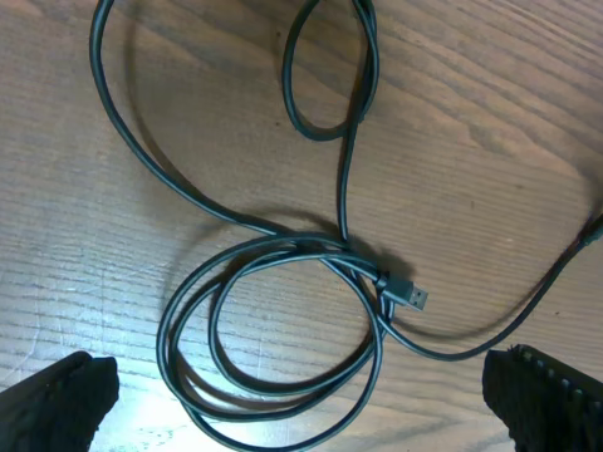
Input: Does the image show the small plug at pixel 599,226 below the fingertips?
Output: no
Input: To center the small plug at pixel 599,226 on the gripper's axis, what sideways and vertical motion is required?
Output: right by 21.3cm and down by 5.4cm
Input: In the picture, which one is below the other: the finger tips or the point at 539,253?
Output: the finger tips
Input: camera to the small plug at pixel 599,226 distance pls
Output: 28.7cm
